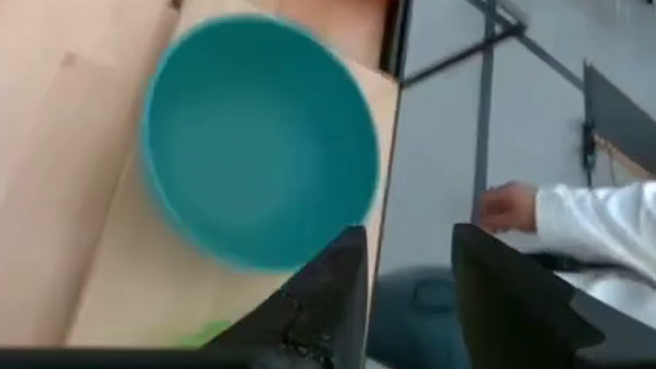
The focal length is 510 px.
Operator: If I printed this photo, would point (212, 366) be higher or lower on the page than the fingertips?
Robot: Lower
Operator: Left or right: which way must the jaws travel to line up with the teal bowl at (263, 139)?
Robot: Left
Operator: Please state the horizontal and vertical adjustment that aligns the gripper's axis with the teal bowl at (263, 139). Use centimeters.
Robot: Left 7.4 cm; down 5.0 cm
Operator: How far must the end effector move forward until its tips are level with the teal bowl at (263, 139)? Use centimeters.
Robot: 21.8 cm
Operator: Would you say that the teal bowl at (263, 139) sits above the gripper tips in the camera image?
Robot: Yes
